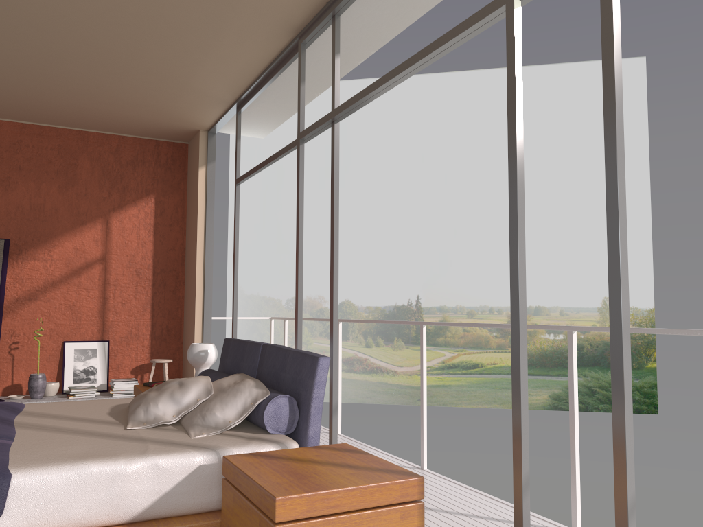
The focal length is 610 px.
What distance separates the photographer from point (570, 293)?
2184 cm

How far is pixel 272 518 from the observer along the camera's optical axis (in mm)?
1935

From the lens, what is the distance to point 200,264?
6670mm

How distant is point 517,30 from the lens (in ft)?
7.79

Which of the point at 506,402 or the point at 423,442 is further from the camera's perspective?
the point at 506,402

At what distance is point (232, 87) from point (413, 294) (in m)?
18.1

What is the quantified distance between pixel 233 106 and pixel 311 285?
59.8 ft

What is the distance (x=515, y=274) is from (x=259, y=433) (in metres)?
1.44

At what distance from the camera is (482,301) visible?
2249cm

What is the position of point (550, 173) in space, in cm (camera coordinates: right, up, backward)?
(731, 328, -2231)

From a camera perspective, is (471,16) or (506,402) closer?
(471,16)

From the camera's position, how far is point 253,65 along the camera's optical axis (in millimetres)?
4987

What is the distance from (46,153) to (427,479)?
208 inches

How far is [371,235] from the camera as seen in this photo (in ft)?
77.4

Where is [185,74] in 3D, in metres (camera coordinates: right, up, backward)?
(-1.41, 1.61, -5.18)

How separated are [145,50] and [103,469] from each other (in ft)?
11.3

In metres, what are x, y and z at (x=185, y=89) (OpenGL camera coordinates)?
(-1.51, 1.58, -5.54)

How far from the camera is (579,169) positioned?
72.6 ft

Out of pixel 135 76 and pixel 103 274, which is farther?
pixel 103 274

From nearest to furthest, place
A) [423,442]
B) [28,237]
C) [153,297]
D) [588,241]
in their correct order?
1. [423,442]
2. [28,237]
3. [153,297]
4. [588,241]

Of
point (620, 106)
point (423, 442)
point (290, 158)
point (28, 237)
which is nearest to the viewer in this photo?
point (620, 106)

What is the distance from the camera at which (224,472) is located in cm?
243

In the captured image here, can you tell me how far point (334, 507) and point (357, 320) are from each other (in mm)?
3107
